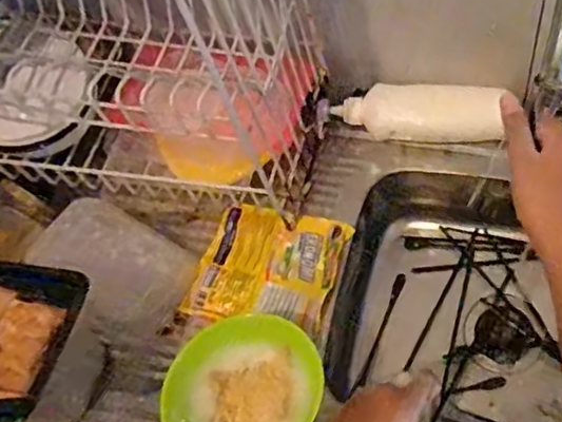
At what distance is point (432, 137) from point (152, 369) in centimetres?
43.6

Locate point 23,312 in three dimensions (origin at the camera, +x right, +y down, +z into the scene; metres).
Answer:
(-0.212, 0.087, 0.603)

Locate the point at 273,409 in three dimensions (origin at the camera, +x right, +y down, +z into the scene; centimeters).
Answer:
(-0.2, 20.6, 65.9)

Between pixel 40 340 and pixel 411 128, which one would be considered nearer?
pixel 40 340

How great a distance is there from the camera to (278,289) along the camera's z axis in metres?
0.744

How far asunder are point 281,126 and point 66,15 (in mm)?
266

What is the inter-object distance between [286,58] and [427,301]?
383 millimetres

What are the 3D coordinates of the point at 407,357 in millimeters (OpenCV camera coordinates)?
(171, 196, 807)

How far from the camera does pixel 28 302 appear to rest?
61.8 centimetres

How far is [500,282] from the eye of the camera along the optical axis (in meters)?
0.821

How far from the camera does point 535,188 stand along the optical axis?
49.9cm

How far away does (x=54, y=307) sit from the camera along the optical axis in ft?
1.961

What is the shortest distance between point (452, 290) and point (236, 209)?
31.5 centimetres

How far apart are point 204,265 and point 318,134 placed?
0.220 meters

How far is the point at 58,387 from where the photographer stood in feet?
2.395

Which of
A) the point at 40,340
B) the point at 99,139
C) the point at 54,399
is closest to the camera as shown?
the point at 40,340

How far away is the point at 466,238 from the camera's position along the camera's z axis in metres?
0.860

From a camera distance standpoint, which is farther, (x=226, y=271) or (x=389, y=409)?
(x=226, y=271)

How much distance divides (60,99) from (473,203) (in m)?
0.545

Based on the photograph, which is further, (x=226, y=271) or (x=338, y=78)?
(x=338, y=78)

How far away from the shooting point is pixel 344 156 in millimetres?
884

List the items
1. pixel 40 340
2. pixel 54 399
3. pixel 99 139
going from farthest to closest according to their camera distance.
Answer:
pixel 99 139
pixel 54 399
pixel 40 340

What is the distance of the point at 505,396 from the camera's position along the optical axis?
2.483 ft
